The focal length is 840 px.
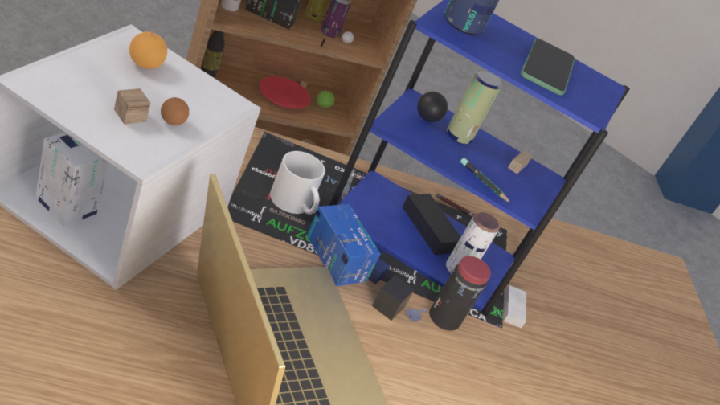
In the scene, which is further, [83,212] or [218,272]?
[83,212]

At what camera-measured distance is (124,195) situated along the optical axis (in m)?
1.452

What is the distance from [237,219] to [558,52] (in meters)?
0.641

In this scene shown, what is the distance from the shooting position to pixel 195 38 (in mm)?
2849

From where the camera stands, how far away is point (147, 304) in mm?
1306

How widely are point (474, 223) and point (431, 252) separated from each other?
13.6 centimetres

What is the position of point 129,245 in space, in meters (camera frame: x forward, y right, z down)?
(1.251, -0.345, 0.064)

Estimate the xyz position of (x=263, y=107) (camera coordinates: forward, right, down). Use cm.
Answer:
(294.1, -33.8, -33.5)

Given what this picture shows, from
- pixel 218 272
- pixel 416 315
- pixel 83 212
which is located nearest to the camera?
pixel 218 272

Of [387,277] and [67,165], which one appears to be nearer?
[67,165]

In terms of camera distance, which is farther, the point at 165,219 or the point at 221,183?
the point at 221,183

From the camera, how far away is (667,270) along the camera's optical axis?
6.223ft

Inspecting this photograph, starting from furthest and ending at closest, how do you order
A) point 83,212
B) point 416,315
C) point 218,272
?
point 416,315 > point 83,212 > point 218,272

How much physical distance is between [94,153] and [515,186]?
0.725 metres

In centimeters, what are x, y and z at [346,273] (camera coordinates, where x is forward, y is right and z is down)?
(146.5, -2.3, 12.5)

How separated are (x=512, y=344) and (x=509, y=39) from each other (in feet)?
1.798

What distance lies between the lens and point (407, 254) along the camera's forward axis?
5.252 ft

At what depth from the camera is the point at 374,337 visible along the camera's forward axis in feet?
4.670

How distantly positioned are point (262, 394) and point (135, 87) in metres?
0.541

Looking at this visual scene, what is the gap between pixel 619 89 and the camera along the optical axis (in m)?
1.443

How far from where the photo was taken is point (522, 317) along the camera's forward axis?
1567mm

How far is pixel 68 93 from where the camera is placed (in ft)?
4.107

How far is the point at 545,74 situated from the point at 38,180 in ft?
2.760
